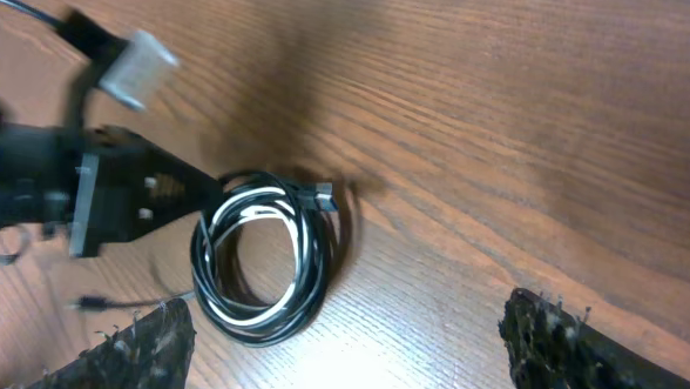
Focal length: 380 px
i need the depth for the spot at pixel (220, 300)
Roughly 11.4 inches.
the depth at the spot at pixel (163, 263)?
Roughly 13.9 inches.
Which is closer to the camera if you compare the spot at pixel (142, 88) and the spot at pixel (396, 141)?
The spot at pixel (142, 88).
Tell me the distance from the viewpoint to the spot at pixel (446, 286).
Roughly 9.7 inches.
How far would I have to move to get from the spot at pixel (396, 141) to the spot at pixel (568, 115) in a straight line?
Roughly 4.4 inches.
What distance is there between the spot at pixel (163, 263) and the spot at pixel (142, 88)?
Roughly 7.5 inches.
